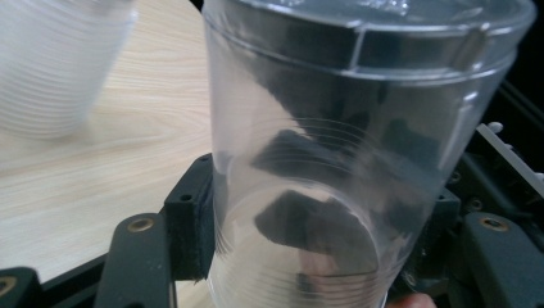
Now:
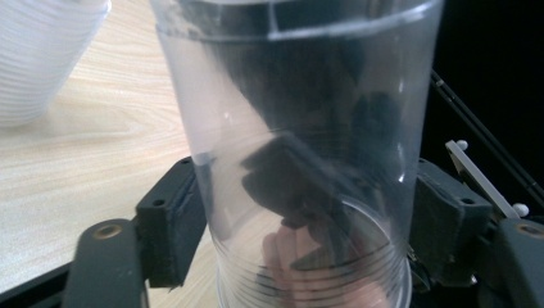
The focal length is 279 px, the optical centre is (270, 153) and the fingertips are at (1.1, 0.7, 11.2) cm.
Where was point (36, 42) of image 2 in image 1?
[71, 57]
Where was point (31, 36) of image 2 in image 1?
[66, 52]
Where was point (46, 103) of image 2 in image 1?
[85, 114]
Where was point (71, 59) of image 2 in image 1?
[102, 71]
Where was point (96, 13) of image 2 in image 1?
[123, 24]
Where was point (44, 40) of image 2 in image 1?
[77, 54]
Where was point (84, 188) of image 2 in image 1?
[123, 191]
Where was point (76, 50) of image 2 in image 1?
[106, 62]
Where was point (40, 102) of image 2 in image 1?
[79, 113]
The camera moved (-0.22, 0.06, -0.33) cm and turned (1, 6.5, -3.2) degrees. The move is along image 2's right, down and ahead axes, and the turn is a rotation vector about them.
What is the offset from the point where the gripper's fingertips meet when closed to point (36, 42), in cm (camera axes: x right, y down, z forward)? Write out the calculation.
Match in image 1: (71, 57)
Lens distortion: small
Without the rotation = (71, 57) rotated by (-1, -6.5, 3.2) degrees = (27, 41)
Disparity in x = 27 - 36 = -9 px, too small to triangulate
Estimated depth ≈ 14.5 cm
Right of the camera = (x - centre x) * depth / focal length = (36 - 270) * 14.5 / 279 = -12.2 cm
Down from the camera = (y - centre y) * depth / focal length = (42 - 153) * 14.5 / 279 = -5.8 cm
From the fingertips = (right, down, depth) - fingertips = (-12.2, -5.8, 14.5) - (1.1, 0.7, 11.2) = (-13.3, -6.5, 3.3) cm
Between the fingers? no
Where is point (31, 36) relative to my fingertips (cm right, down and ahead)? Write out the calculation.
Match in image 1: (66, 52)
Lens distortion: small
Without the rotation = (66, 52) rotated by (-1, -6.5, 3.2) degrees = (21, 35)
Disparity in x = 21 - 31 = -10 px
Pixels from centre = 21 - 270 = -249 px
Depth = (focal length * move right - pixels from centre * move ahead) / disparity = (279 * (-0.22) - (-249) * (-0.33)) / (-10) = (-61.38 - 82.17) / (-10) = -143.55 / (-10) = 14.4 cm
Right of the camera ≈ -12.5 cm
Down from the camera ≈ -6.1 cm
From the fingertips = (right, down, depth) - fingertips = (-12.5, -6.1, 14.4) - (1.1, 0.7, 11.2) = (-13.6, -6.8, 3.2) cm
Between the fingers? no
